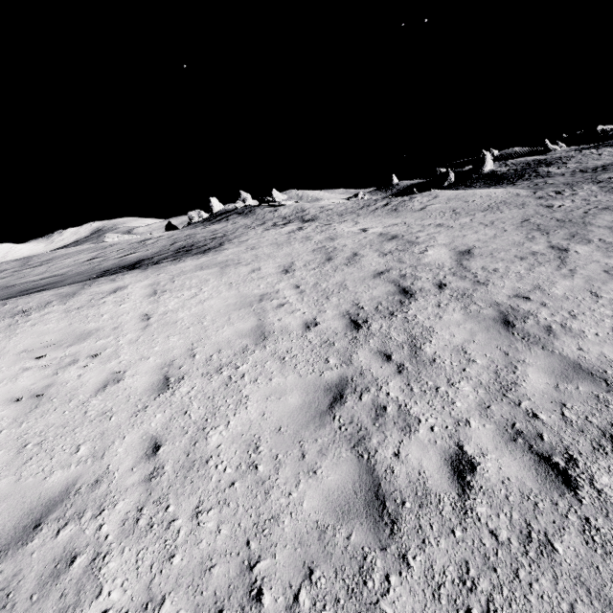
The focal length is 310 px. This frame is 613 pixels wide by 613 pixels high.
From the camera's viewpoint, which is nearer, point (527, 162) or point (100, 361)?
point (100, 361)

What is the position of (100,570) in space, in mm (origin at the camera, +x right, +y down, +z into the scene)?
(-2137, 2732, 3174)

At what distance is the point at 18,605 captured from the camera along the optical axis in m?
2.96

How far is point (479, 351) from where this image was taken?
575 centimetres

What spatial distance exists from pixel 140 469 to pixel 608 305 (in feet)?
30.6

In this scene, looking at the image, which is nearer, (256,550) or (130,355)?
(256,550)

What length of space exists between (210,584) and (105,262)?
1967 cm

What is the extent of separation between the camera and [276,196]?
252 feet

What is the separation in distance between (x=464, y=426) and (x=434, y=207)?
21942 millimetres

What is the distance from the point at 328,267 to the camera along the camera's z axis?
35.5 ft

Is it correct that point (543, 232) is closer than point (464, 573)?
No

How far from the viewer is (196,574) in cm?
309

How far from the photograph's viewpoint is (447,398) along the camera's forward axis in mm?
4777

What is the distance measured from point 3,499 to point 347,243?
12987mm

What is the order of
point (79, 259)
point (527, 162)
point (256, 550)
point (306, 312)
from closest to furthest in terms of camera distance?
point (256, 550) → point (306, 312) → point (79, 259) → point (527, 162)

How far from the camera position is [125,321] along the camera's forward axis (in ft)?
24.9

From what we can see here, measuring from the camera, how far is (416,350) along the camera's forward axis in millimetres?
5949

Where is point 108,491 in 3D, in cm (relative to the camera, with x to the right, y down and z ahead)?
(-249, 234, 386)

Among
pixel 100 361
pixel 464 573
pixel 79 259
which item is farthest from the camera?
pixel 79 259

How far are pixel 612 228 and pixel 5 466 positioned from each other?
17562 mm

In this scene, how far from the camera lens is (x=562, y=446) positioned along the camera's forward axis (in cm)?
387

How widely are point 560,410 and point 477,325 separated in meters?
2.42

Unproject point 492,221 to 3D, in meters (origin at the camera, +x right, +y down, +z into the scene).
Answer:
(9.39, -4.27, 15.45)
